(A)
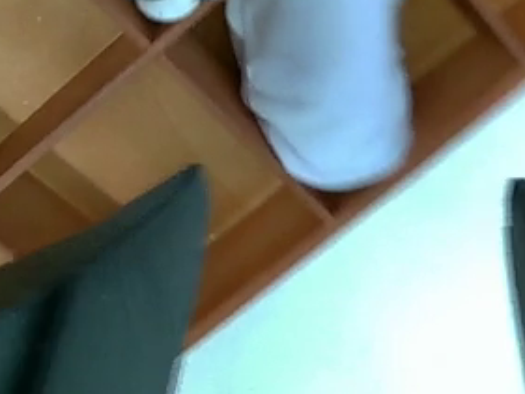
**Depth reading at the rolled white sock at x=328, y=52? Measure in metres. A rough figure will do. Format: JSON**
{"estimate_m": 0.22}

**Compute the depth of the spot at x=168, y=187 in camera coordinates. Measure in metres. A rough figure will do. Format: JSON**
{"estimate_m": 0.13}

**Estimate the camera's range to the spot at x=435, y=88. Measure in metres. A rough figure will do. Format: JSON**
{"estimate_m": 0.26}

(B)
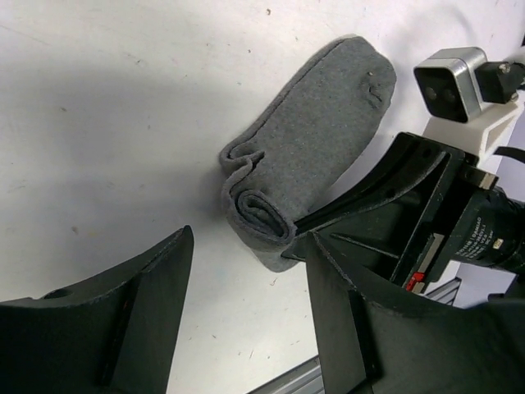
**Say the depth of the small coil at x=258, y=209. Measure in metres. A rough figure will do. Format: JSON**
{"estimate_m": 0.19}

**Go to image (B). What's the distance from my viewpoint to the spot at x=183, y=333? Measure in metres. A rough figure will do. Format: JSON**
{"estimate_m": 0.20}

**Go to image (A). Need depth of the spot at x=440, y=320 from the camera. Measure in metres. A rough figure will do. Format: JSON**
{"estimate_m": 0.34}

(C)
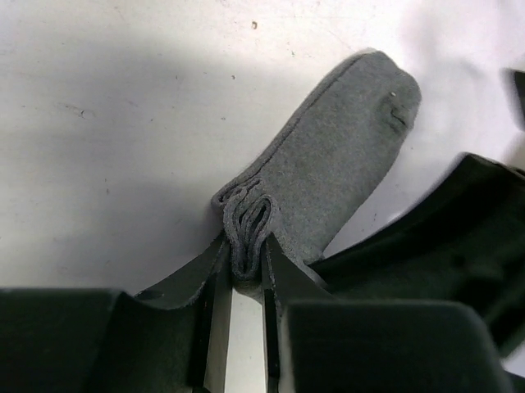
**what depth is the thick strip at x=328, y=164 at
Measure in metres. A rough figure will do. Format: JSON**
{"estimate_m": 0.18}

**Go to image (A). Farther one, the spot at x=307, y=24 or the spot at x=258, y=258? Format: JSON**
{"estimate": "spot at x=258, y=258"}

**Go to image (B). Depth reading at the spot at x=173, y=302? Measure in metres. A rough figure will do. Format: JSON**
{"estimate_m": 0.12}

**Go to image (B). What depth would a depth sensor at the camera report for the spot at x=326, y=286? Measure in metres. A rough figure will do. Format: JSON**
{"estimate_m": 0.11}

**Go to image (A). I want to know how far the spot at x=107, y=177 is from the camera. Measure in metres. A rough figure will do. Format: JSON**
{"estimate_m": 0.29}

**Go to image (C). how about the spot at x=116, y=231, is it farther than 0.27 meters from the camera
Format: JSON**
{"estimate": false}

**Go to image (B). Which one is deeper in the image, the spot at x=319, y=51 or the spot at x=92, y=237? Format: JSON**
{"estimate": "spot at x=319, y=51"}

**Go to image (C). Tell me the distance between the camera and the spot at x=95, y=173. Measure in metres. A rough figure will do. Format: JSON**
{"estimate_m": 0.11}

